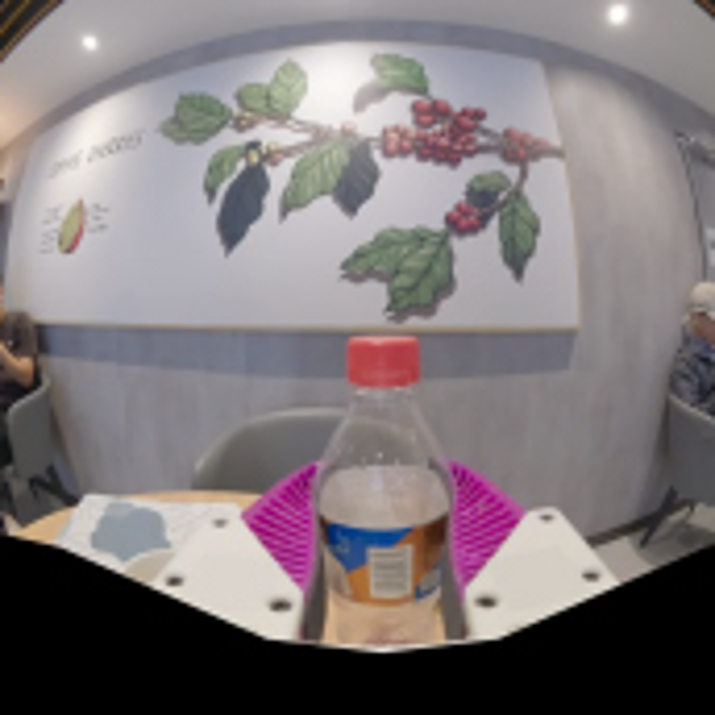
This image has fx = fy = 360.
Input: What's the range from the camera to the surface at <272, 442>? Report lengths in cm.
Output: 109.8 cm
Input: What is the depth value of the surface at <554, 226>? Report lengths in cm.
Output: 113.7 cm
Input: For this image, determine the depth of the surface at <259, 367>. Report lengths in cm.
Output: 129.1 cm
